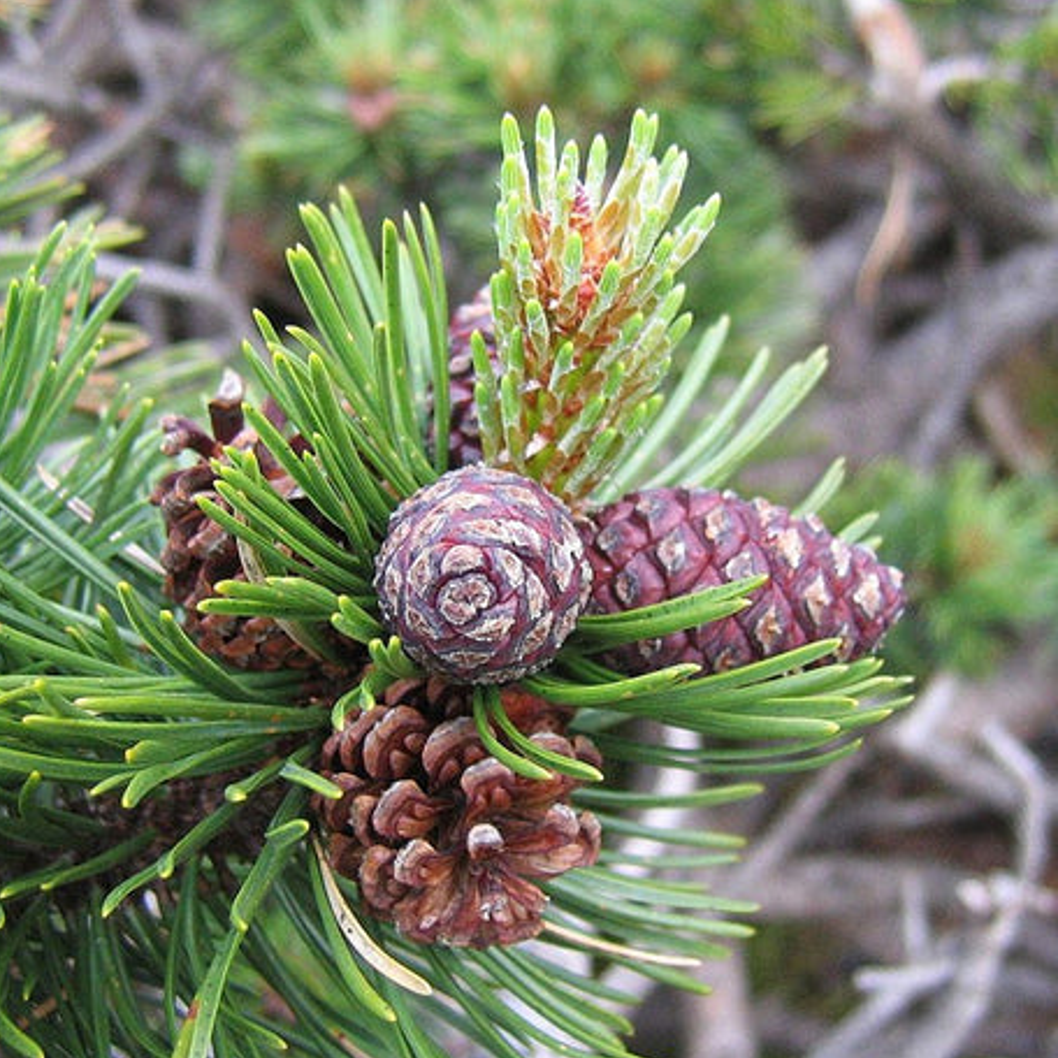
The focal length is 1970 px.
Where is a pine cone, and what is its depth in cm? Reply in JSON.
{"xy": [729, 553], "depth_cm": 23.7}
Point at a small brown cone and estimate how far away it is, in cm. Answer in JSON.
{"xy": [214, 541], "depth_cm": 23.8}
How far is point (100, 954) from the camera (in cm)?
24.7
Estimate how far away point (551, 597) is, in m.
0.221
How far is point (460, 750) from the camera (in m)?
0.232
